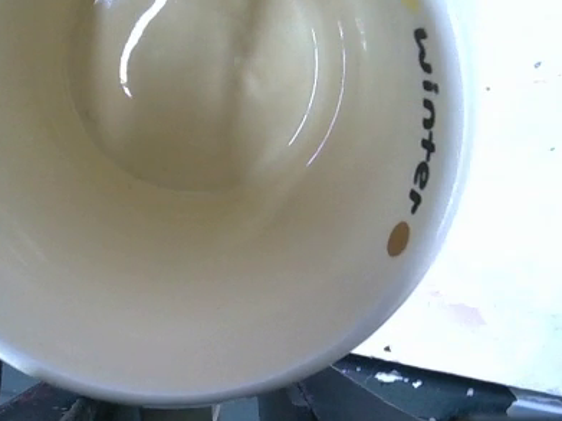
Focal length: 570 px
The nearer to the camera, of the surface at (393, 298) and the surface at (538, 217), is the surface at (393, 298).
The range from the camera to the surface at (329, 147) is 5 inches.
The estimated depth of the surface at (74, 219) from the camera is 4 inches.
